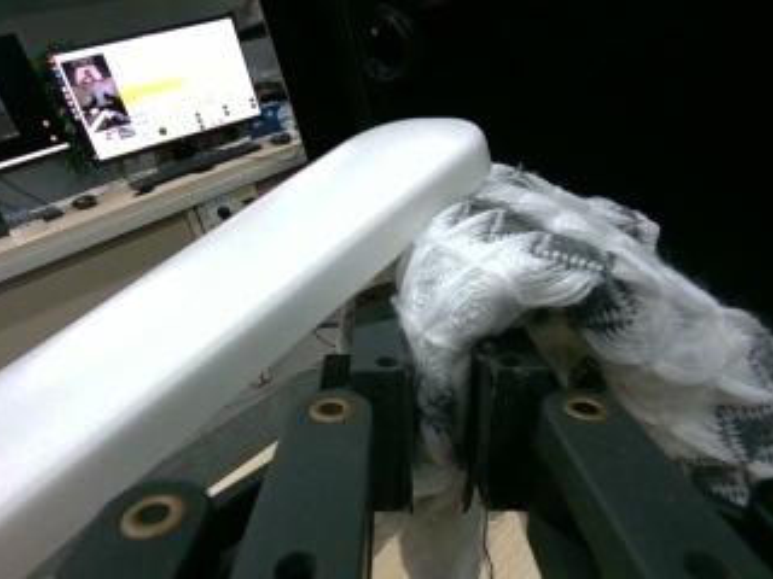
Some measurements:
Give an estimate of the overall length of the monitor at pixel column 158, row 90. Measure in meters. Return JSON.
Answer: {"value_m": 0.592}
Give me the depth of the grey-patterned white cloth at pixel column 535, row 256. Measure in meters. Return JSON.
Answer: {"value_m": 0.082}
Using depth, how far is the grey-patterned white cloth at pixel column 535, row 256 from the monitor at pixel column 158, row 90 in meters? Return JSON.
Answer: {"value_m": 1.963}
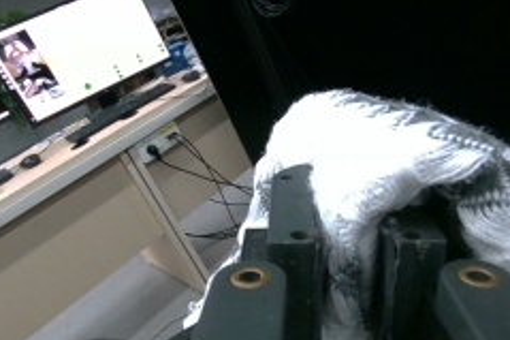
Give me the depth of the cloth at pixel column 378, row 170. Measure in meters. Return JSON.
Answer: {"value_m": 0.084}
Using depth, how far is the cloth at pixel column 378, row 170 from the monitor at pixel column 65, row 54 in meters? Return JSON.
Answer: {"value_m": 1.945}
